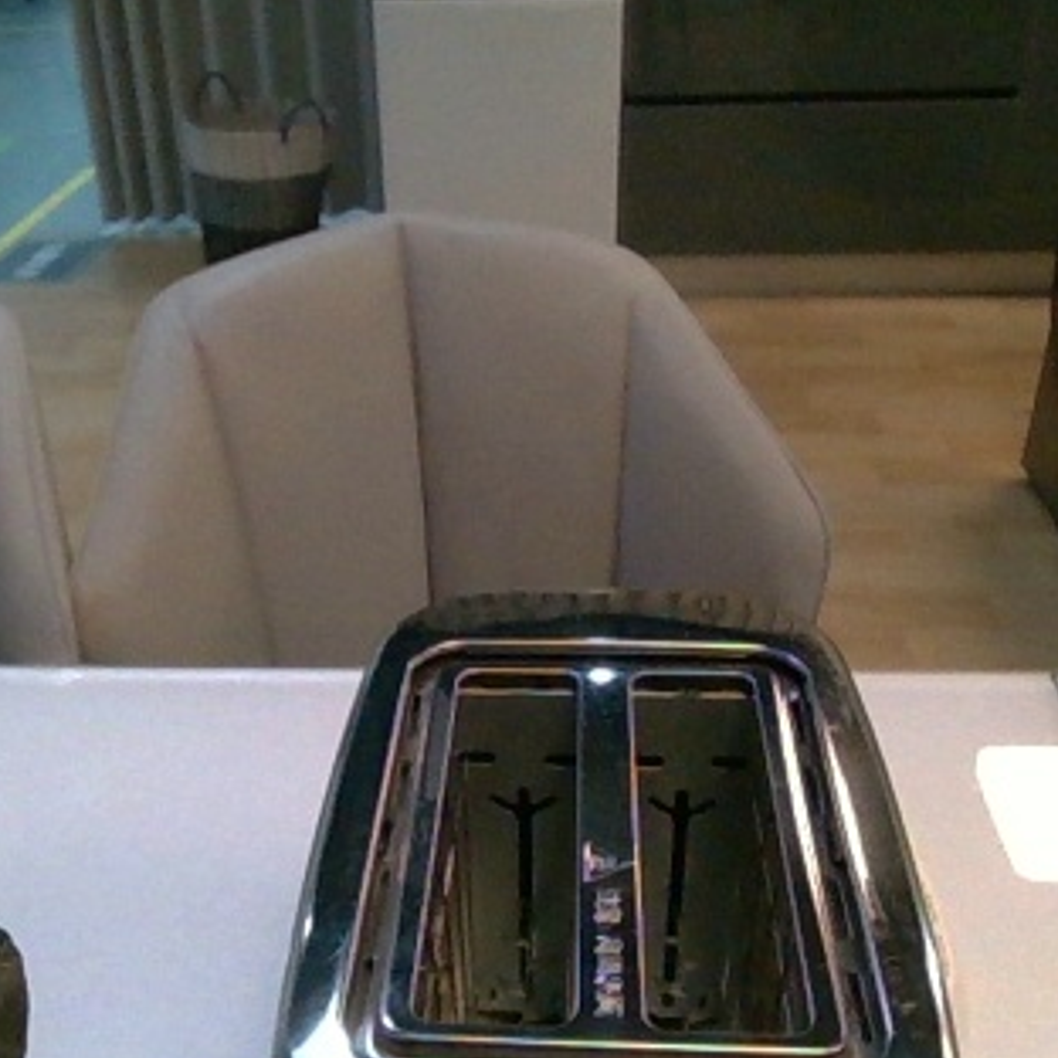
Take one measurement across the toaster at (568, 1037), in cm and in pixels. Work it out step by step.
Actual span ≈ 14.8 cm
Opposite edges: (276, 1037), (951, 1037)
Apparent span = 951 - 276 = 675 px
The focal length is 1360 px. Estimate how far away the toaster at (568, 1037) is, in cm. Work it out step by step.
Distance = focal length · actual span / apparent span = 1360 · 14.8 / 675 = 29.8 cm
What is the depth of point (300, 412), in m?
0.899
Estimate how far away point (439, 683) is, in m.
0.418
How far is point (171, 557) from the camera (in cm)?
84.6
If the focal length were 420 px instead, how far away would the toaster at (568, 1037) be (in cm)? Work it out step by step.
Distance = focal length · actual span / apparent span = 420 · 14.8 / 675 = 9.2 cm
